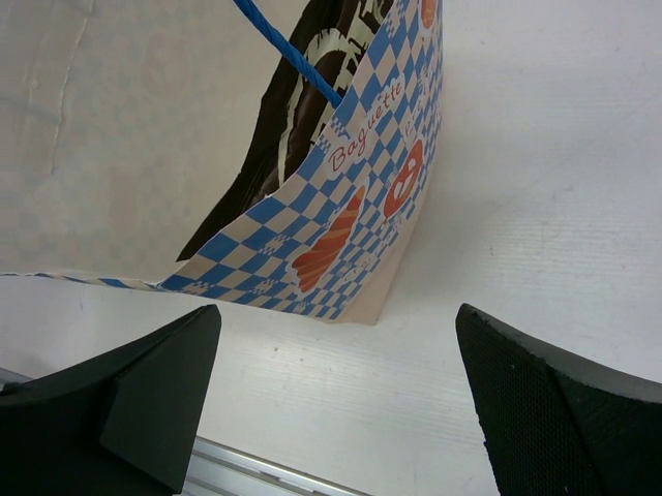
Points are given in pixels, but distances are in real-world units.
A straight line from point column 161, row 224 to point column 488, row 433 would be 330 mm long.
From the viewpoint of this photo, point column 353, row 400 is 398 mm away.
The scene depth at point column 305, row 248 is 191 mm.
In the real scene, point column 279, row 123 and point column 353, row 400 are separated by 298 mm, point to point.
